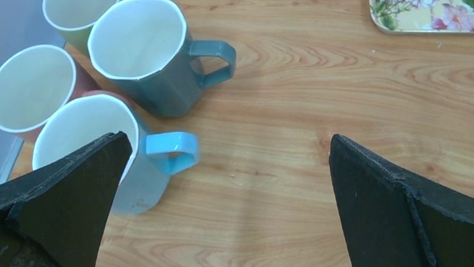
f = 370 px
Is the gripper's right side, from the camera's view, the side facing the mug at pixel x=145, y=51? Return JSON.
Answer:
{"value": "no"}
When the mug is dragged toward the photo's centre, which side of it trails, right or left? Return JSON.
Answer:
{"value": "left"}
